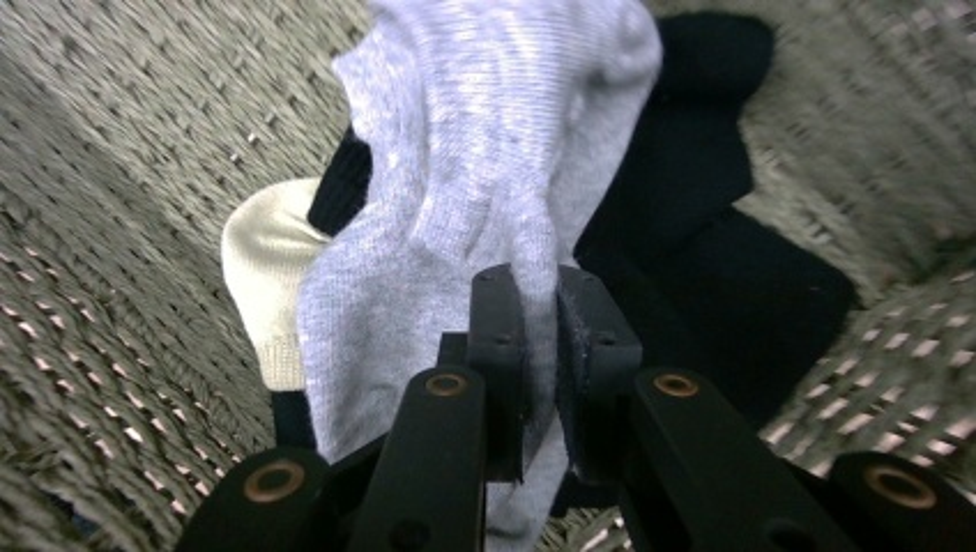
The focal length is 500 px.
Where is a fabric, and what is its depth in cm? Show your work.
Position in the image: (272, 244)
Opposite edges: (275, 187), (275, 389)
Size in the image = 389 - 187 = 202 px
Physical size ~ 6.5 cm
Distance = focal length * physical size / size in the image = 500 * 6.5 / 202 = 16.1 cm
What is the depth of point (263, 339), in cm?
14.8
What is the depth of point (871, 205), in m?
0.16
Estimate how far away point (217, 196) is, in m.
0.18
